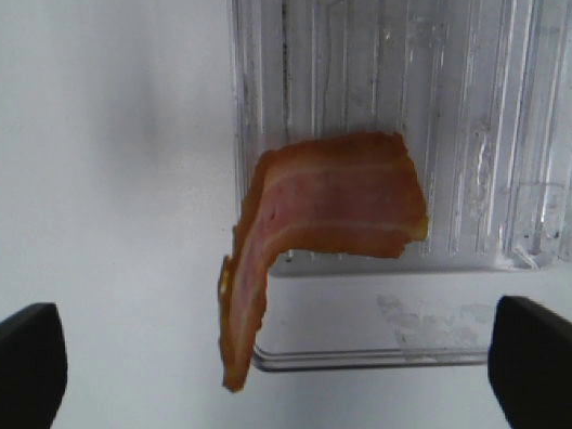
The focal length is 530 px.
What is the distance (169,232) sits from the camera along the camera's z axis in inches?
8.15

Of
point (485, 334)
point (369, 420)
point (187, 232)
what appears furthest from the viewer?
point (369, 420)

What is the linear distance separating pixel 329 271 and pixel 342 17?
0.097 meters

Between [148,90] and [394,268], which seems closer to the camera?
[148,90]

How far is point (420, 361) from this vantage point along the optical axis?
0.568ft

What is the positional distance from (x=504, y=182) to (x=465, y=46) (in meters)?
0.055

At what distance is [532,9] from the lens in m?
0.188

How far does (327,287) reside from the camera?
0.219 meters

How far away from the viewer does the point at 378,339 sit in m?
0.181

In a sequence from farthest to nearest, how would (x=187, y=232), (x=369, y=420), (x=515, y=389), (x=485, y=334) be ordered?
(x=369, y=420)
(x=187, y=232)
(x=485, y=334)
(x=515, y=389)

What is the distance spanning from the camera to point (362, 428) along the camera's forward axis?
0.242 m

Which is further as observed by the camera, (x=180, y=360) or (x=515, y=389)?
(x=180, y=360)

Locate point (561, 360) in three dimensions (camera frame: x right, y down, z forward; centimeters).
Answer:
(4.9, 2.6, 9.7)

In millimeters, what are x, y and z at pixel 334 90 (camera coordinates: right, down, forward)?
(17, -45, 193)

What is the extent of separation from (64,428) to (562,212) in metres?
0.225

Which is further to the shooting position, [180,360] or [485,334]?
[180,360]

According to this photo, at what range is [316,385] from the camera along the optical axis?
23.4 cm

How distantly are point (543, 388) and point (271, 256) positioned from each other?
0.352 ft

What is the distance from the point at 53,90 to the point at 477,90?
15.2cm

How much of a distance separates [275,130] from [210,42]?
0.126ft

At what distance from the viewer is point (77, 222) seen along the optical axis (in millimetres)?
203

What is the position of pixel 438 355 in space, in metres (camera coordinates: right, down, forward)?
(0.049, 0.045, 0.175)

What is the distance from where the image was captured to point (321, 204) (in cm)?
20.2
